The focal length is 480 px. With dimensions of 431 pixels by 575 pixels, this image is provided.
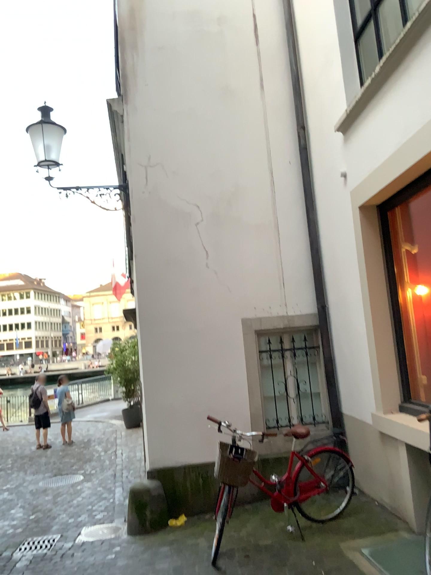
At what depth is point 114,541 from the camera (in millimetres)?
4441

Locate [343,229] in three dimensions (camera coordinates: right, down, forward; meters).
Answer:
(1.30, -0.52, 4.84)

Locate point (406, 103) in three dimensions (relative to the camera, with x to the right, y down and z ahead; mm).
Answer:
(1372, -1272, 3438)

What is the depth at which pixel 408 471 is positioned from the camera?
3883mm

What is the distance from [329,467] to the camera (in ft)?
14.6

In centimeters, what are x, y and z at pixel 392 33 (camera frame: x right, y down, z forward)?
(153, -213, 413)

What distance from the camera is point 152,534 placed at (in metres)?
4.49

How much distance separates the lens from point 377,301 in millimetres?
4484

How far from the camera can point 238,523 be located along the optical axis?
4418 millimetres

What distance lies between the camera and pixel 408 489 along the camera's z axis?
3873 millimetres

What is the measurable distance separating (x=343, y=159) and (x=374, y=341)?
1.78 metres

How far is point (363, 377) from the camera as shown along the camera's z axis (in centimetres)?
468

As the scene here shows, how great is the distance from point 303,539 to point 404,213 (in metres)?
2.99

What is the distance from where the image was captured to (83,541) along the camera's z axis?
14.8ft
